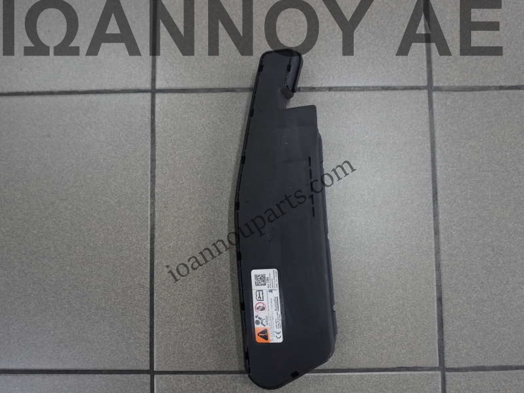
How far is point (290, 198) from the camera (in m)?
0.532
